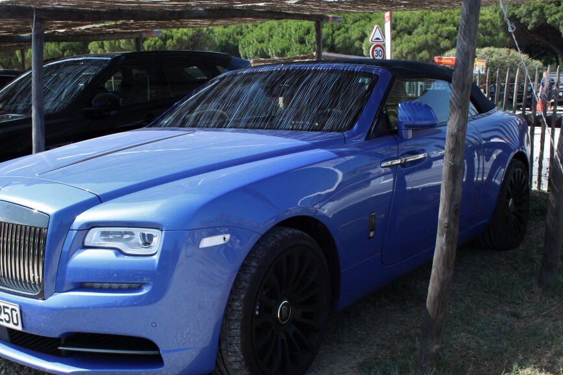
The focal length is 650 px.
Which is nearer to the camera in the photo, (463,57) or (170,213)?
(170,213)

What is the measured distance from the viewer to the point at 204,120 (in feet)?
14.6

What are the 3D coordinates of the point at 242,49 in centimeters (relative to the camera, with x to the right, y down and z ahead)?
(-208, -729, 3466)

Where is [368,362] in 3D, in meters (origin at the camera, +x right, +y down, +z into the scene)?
(0.47, 0.94, 3.52)

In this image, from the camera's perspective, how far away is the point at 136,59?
21.7ft

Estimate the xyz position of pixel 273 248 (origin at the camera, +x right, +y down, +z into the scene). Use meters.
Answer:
(-0.04, 0.28, 2.98)

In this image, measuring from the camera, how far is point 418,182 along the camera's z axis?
4074mm

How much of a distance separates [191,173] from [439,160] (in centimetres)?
186

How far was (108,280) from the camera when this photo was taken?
8.80 ft

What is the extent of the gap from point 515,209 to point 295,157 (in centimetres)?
295

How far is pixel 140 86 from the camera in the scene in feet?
21.6

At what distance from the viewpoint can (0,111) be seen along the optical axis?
6.35 m

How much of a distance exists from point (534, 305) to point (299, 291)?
1.97 metres

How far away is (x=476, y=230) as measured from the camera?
4989 millimetres

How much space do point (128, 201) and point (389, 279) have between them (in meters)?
1.83

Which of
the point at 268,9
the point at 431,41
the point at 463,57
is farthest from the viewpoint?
the point at 431,41

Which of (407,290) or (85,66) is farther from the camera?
(85,66)

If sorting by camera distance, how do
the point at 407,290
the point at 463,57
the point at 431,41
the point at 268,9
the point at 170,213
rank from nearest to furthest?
the point at 170,213
the point at 463,57
the point at 407,290
the point at 268,9
the point at 431,41

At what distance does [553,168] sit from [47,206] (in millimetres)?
3532

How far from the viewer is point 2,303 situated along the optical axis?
290 centimetres

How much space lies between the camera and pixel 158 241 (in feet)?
8.82

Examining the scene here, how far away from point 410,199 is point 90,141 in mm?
2059

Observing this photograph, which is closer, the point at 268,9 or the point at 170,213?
the point at 170,213
